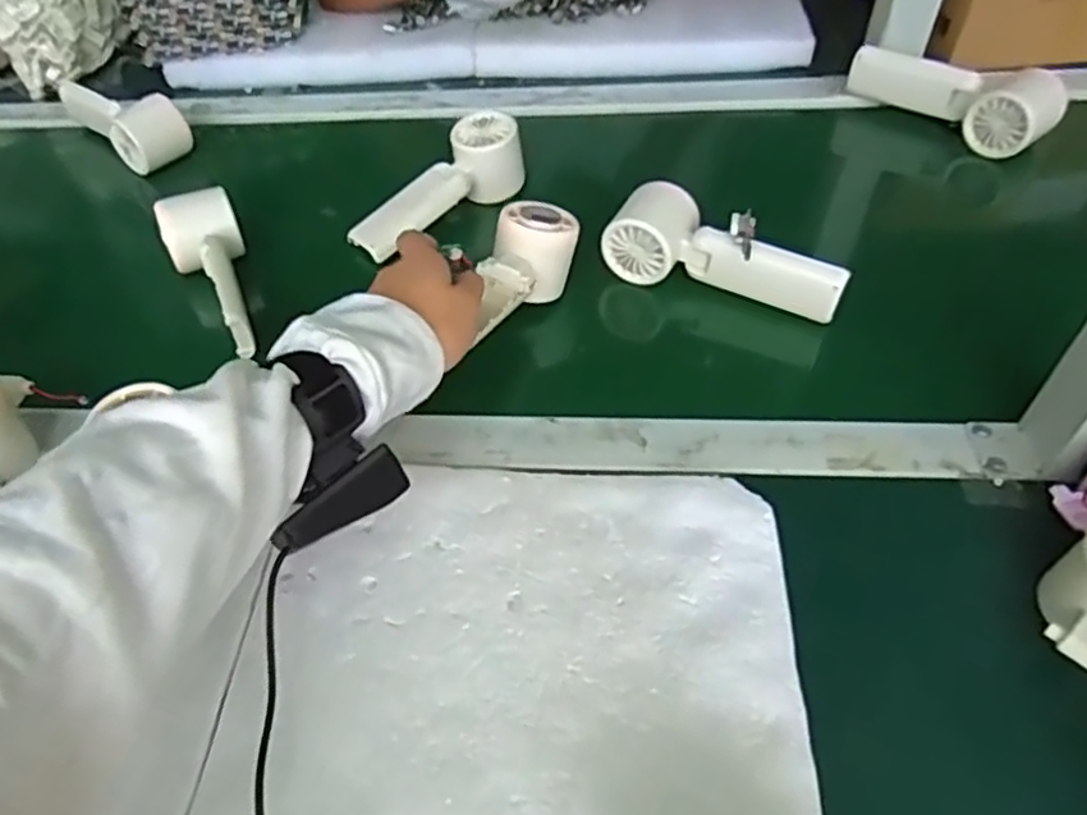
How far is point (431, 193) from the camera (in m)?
0.615
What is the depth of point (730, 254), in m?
0.520
